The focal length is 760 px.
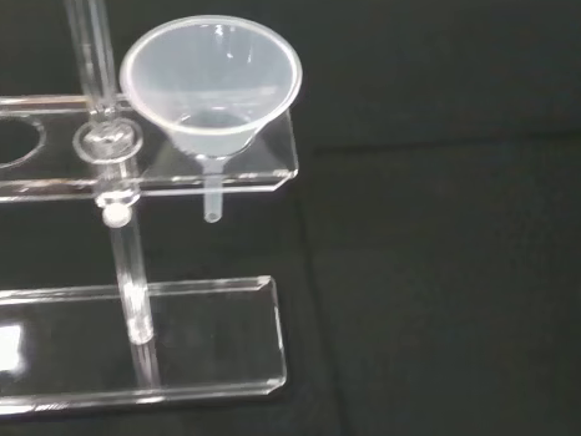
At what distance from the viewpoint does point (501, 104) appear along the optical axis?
76.2 cm

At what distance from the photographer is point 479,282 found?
594 millimetres

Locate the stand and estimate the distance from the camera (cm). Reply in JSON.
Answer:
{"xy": [227, 356], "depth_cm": 52.9}

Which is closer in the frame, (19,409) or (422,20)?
(19,409)

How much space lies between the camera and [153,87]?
0.396 metres

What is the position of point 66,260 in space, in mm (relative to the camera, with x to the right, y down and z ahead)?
(-175, 34, 587)

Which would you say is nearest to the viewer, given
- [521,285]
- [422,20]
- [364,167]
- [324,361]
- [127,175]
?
[127,175]

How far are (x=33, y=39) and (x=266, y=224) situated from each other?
36.5 centimetres

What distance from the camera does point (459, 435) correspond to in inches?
19.58

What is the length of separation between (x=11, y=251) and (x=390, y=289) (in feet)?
0.974

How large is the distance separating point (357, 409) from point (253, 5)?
529mm

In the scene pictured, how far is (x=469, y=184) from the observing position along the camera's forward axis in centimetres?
67.4

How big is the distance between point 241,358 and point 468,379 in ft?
0.515

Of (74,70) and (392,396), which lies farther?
(74,70)

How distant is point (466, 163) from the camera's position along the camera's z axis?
69.4 centimetres

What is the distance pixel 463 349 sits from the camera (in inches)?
21.55

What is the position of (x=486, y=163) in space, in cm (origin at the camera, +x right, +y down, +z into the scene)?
(17.5, -4.8, 69.6)

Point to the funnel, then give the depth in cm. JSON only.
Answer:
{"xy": [211, 82], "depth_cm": 42.5}

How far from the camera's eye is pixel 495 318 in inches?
22.38
